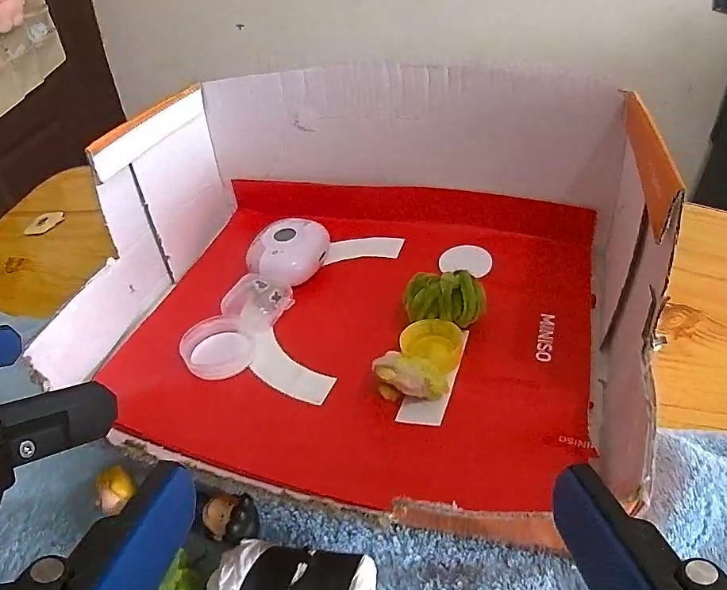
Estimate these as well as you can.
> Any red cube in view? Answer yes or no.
no
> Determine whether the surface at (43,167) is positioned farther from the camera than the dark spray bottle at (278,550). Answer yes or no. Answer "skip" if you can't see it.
skip
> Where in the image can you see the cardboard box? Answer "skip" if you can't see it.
(415,105)
